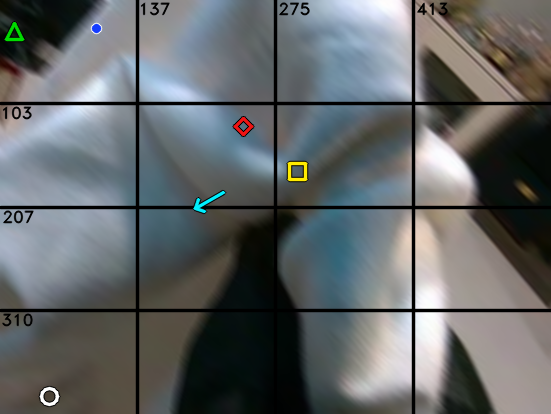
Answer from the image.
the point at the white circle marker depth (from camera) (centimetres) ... 11
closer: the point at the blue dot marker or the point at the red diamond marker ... point at the red diamond marker
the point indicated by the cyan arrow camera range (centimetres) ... 8
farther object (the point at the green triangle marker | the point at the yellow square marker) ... point at the green triangle marker
